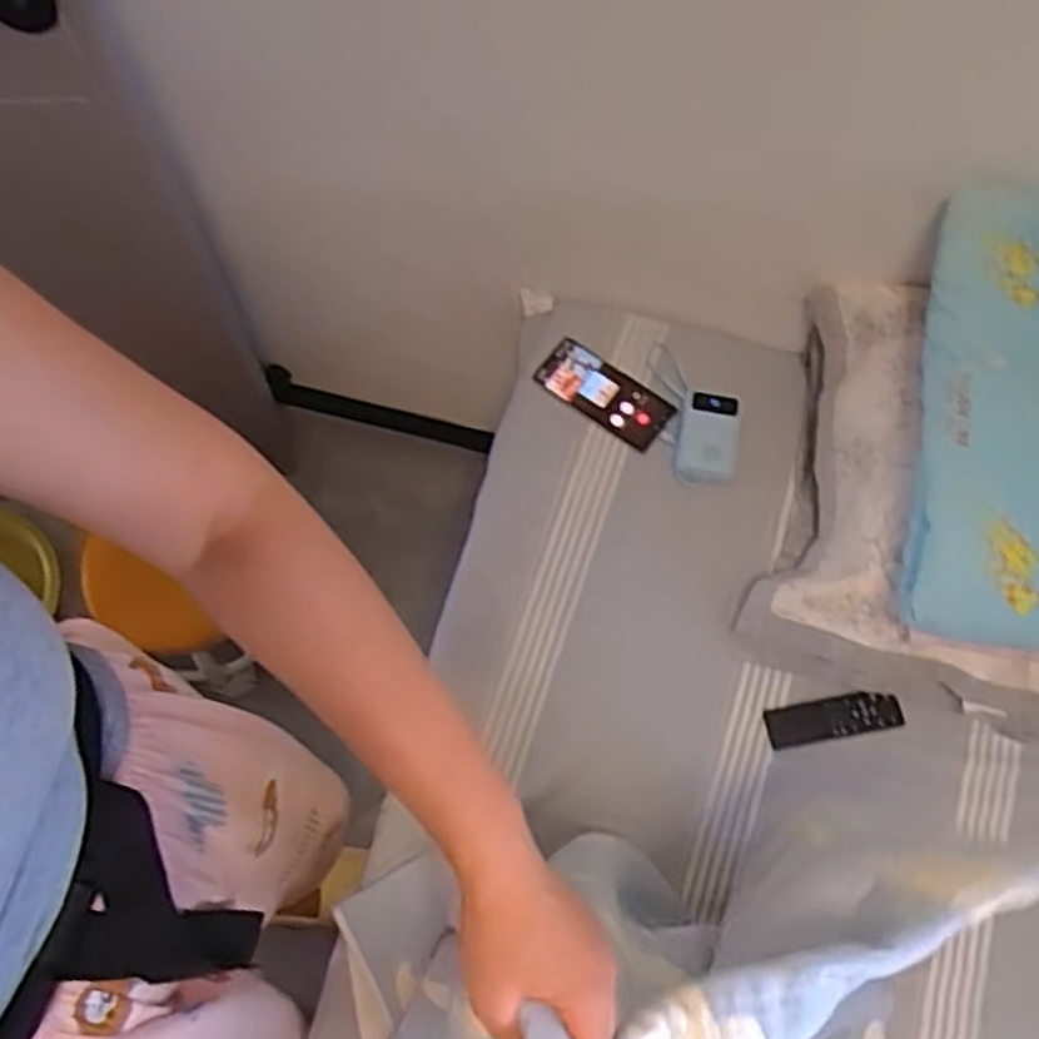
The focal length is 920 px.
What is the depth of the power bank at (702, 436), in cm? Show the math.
Edges: (706, 392), (706, 482)
Actual span across the view ≈ 10.5 cm
Apparent span = 482 - 392 = 90 px
Distance = focal length × actual span / apparent span = 920 × 10.5 / 90 = 107.3 cm
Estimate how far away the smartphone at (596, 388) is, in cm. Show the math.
Edges: (546, 356), (662, 432)
Actual span across the view ≈ 16.6 cm
Apparent span = √((662 - 546)² + (432 - 356)²) = 139 px
Distance = focal length × actual span / apparent span = 920 × 16.6 / 139 = 109.9 cm
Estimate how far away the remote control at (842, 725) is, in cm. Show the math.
Edges: (766, 732), (900, 706)
Actual span across the view ≈ 14.5 cm
Apparent span = √((900 - 766)² + (732 - 706)²) = 136 px
Distance = focal length × actual span / apparent span = 920 × 14.5 / 136 = 98.1 cm
